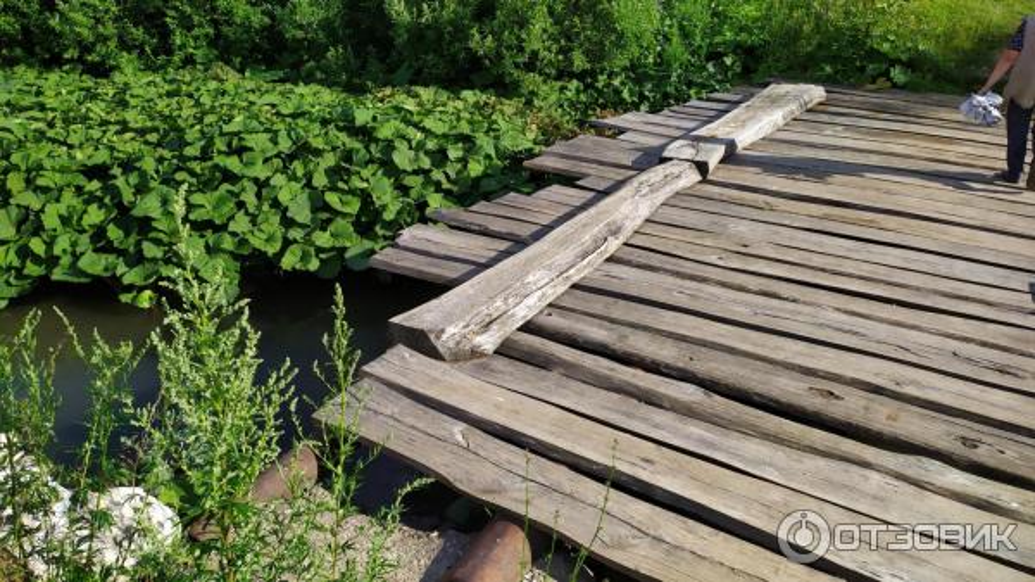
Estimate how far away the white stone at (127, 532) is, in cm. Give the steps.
Edge pixels: (75, 530), (180, 530)
Actual span ≈ 33.0 cm
Apparent span = 180 - 75 = 105 px
Focal length ≈ 880 px
Depth = focal length × actual span / apparent span = 880 × 33.0 / 105 = 276.6 cm
